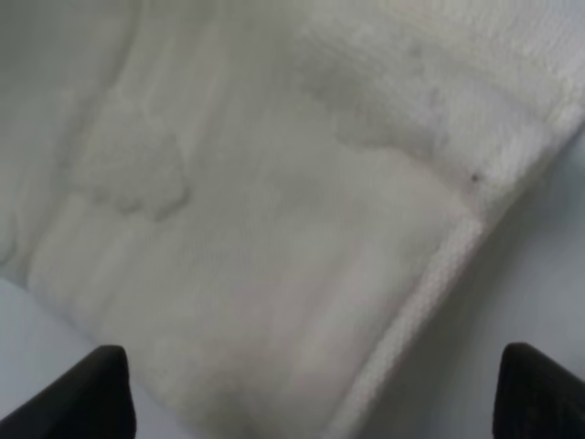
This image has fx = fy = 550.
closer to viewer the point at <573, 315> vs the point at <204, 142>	The point at <573, 315>.
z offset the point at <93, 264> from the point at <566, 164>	46 millimeters.
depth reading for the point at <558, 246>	124 millimeters.
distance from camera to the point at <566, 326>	125 millimeters.
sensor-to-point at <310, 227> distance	145 millimeters.
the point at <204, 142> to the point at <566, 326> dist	101 millimeters.
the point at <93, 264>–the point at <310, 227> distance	69 millimeters.
